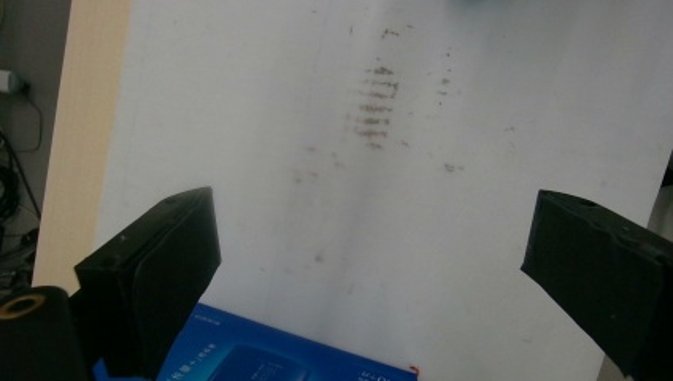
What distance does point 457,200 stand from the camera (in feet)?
0.98

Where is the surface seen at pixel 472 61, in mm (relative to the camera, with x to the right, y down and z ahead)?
(115, -110, 292)

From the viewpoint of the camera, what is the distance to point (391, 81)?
30.4 cm

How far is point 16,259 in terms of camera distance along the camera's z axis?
1176 millimetres

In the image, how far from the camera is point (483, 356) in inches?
11.95

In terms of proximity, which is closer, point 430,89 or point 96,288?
point 96,288

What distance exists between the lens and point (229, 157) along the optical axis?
0.34 meters

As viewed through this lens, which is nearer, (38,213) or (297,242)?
(297,242)

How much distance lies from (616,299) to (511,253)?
25.0cm

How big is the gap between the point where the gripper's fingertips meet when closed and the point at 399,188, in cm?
20.0

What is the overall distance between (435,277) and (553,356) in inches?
4.66

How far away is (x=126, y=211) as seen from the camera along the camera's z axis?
36.0cm

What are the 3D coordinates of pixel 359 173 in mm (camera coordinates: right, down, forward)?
(21, -16, 314)

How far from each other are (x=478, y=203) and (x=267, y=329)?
229mm

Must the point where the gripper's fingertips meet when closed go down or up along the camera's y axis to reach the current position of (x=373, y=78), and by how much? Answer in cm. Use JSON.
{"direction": "up", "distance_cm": 10.8}

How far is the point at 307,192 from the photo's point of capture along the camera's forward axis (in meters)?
0.32

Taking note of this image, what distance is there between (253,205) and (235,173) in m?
0.04

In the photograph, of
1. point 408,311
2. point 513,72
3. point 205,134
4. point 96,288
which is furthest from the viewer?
point 205,134

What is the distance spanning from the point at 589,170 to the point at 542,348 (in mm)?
156

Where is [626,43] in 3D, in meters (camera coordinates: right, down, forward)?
(0.229, -0.117, 0.271)

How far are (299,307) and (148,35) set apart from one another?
30.9 centimetres

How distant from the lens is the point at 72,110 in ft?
1.27

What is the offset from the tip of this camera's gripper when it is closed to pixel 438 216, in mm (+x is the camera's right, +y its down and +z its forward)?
(80, 15, 190)

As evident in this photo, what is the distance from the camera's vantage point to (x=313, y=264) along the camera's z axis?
326 millimetres

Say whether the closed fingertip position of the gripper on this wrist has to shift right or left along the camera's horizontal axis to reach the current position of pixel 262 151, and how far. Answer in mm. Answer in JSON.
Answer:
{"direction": "left", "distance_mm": 80}

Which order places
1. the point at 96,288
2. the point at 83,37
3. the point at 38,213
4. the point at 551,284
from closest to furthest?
the point at 96,288 < the point at 551,284 < the point at 83,37 < the point at 38,213

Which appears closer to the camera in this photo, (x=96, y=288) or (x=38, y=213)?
(x=96, y=288)
